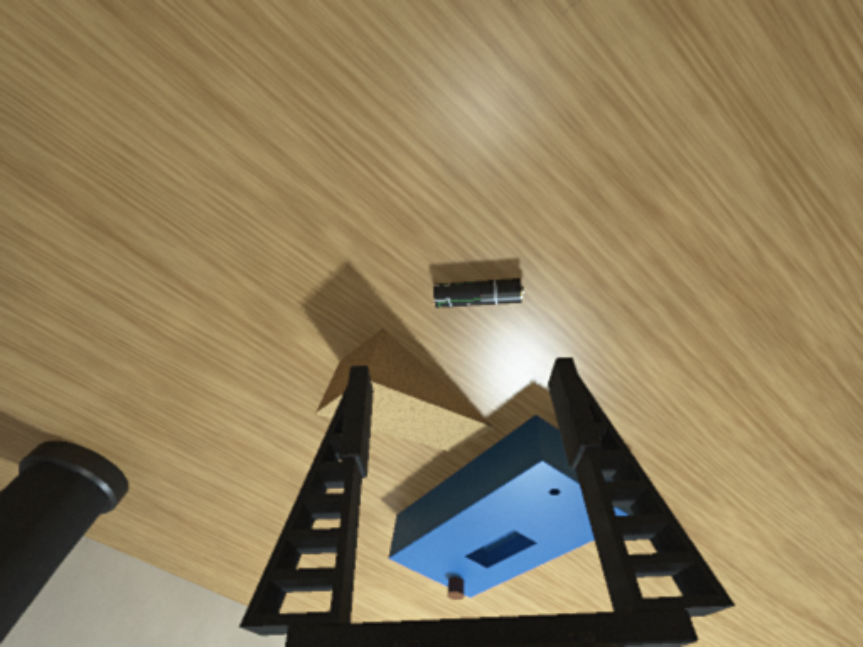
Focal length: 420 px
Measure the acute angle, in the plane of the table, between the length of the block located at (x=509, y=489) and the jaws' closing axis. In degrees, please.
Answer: 51°
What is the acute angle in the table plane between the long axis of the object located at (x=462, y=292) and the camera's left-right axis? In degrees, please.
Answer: 8°
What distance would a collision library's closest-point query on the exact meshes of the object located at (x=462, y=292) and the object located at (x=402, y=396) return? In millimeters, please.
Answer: 42mm
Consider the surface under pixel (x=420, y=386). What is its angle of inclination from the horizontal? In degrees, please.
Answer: 90°
